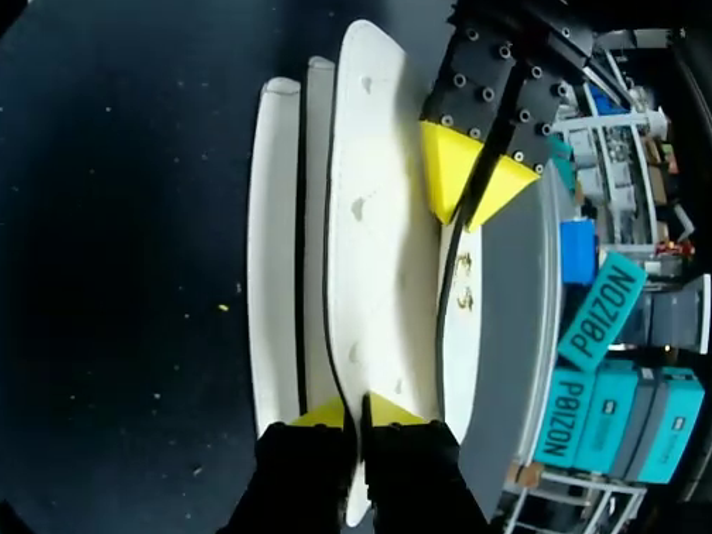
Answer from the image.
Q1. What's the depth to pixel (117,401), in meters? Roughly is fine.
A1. 0.08 m

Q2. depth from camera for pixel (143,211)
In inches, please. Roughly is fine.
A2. 3 in

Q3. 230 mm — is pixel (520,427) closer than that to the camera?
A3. no

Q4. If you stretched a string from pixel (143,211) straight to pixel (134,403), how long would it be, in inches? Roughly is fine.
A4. 3 in

